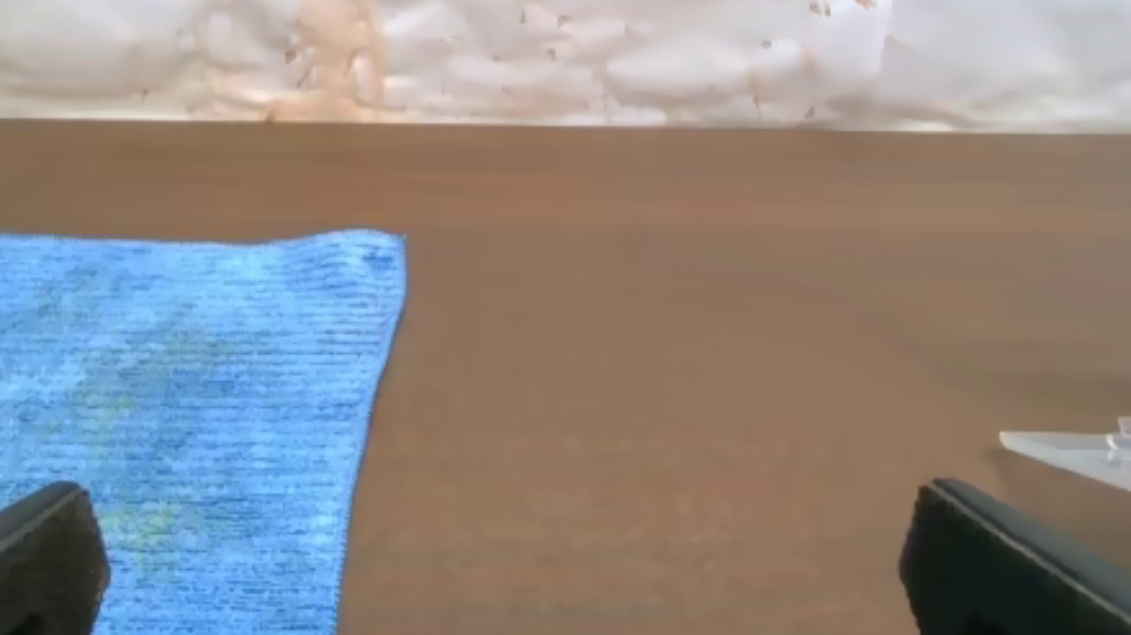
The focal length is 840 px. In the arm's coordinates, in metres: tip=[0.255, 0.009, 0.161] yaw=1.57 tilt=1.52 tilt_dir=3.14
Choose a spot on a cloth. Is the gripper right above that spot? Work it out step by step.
Cloth: pixel (65, 404)
Spot straight below the gripper: below the image
Error right in the image ≈ -0.189 m
Error up in the image ≈ 0.194 m
Image right, in the arm's axes = (cos(yaw), sin(yaw)) = (cos(1.57), sin(1.57)) = (0.001, 1.000)
Image up, in the arm's axes = (-sin(yaw), cos(yaw)) = (-1.000, 0.001)
Move = error right * image right + error up * image up = -0.189 * (0.001, 1.000) + 0.194 * (-1.000, 0.001) = (-0.194, -0.189) m
New position = tip + move = (0.255, 0.009) + (-0.194, -0.189) = (0.061, -0.180) m
Length of the move = sqrt((-0.194)^2 + (-0.189)^2) = 0.271 m
Lined up (within 0.02 m)? 0.271 >= 0.02, so no
